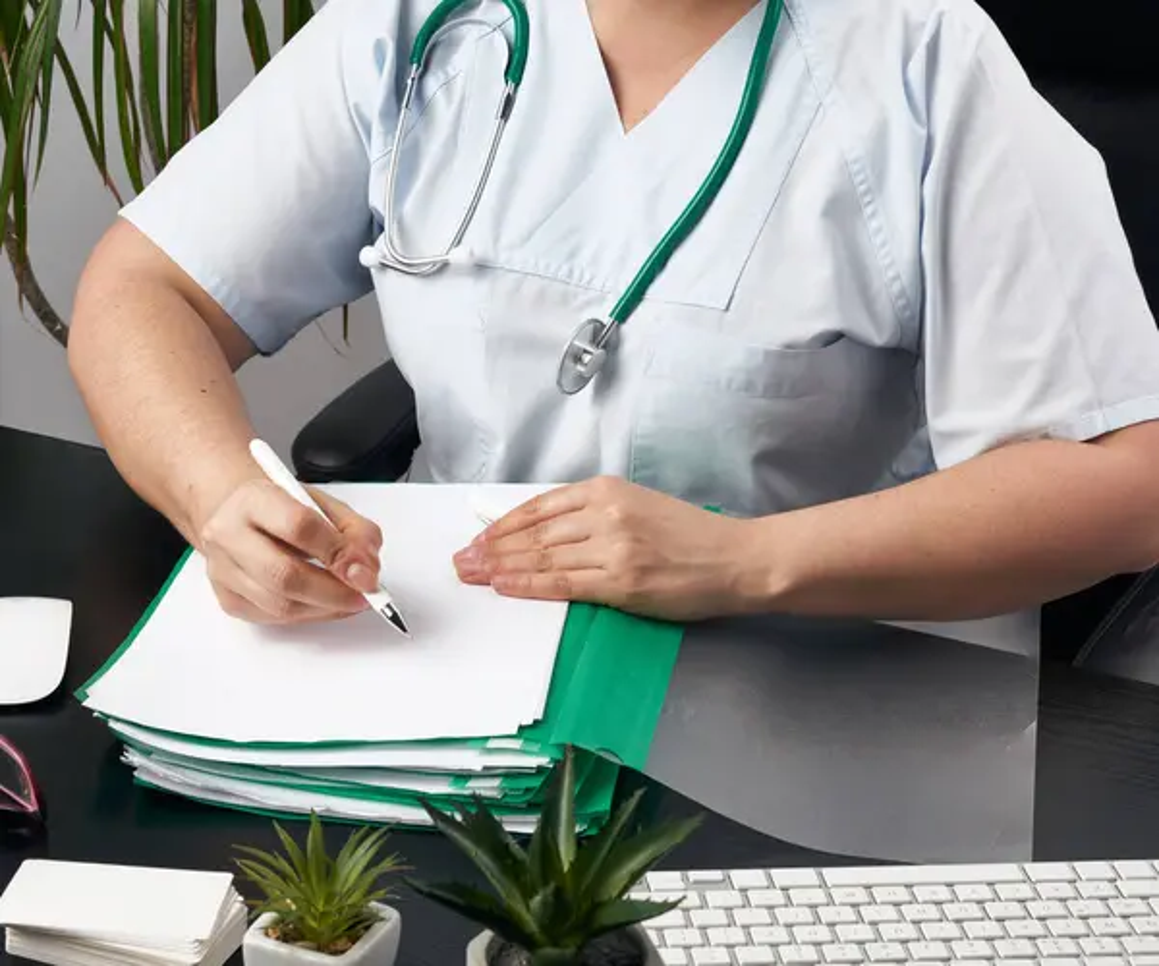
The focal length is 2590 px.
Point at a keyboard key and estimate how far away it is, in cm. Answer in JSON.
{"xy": [922, 876], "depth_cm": 110.6}
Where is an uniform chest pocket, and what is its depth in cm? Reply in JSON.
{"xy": [767, 420], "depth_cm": 142.6}
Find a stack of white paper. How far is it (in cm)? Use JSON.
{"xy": [350, 686], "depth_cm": 119.8}
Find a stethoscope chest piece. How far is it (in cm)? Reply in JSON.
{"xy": [584, 356], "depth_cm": 142.0}
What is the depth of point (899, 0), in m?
1.423
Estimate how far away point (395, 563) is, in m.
1.289
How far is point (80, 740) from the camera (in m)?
1.225
